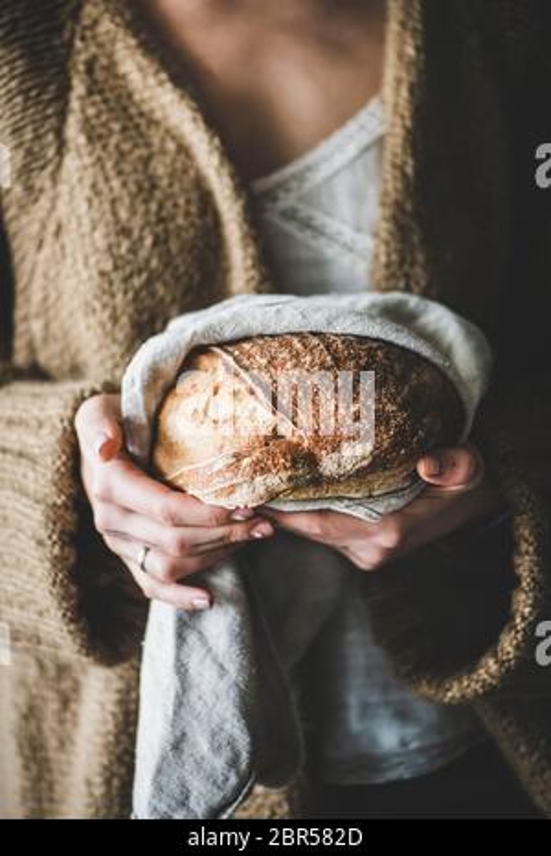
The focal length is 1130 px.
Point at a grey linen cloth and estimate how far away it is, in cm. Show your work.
Pixel: (254, 608)
Edge pixels: (180, 814), (342, 296)
Apparent span = √((342 - 180)² + (814 - 296)²) = 543 px
Real span ≈ 38.2 cm
Distance from the camera = focal length × real span / apparent span = 1130 × 38.2 / 543 = 79.5 cm
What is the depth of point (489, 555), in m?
1.006
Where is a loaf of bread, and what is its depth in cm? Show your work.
Pixel: (270, 425)
Edge pixels: (157, 432), (461, 406)
Apparent span = √((461 - 157)² + (432 - 406)²) = 305 px
Real span ≈ 19.2 cm
Distance from the camera = focal length × real span / apparent span = 1130 × 19.2 / 305 = 71.1 cm
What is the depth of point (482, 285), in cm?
100.1
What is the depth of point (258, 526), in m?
0.750
